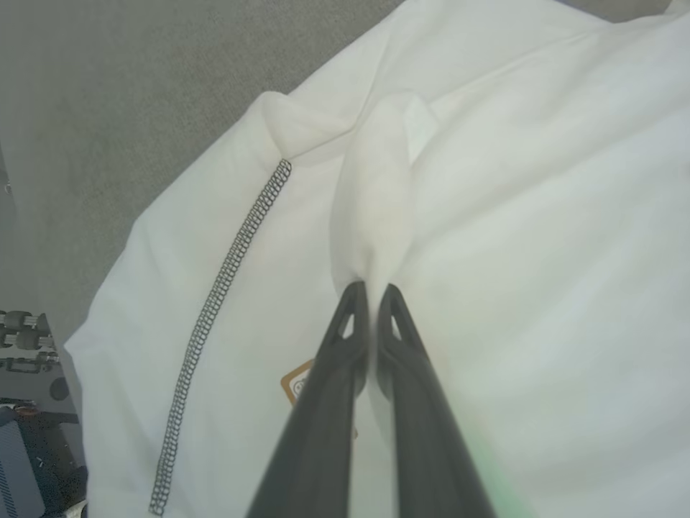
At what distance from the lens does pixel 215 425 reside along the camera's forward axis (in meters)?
0.185

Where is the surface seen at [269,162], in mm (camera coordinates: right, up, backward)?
(-43, 55, -204)

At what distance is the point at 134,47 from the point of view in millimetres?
253

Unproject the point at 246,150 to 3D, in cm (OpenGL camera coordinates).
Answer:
(-5.6, 6.2, -20.6)

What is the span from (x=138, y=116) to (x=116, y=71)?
1.79 inches

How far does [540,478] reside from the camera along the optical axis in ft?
0.503

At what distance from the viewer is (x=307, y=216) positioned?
198mm

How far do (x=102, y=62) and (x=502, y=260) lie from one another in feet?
0.998

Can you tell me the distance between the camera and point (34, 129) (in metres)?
0.266

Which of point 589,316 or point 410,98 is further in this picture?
point 410,98

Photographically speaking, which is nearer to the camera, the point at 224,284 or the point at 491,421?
the point at 491,421

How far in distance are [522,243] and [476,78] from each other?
9.6cm

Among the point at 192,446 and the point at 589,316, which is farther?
the point at 192,446

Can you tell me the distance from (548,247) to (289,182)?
0.462 feet

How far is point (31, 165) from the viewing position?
0.263 metres

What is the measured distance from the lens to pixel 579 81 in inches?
7.07

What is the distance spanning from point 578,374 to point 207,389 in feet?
0.605

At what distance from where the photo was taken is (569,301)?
161mm

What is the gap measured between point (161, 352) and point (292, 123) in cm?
14.9

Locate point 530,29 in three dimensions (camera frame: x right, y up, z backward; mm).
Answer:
(107, 131, -195)

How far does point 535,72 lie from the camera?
18.7cm
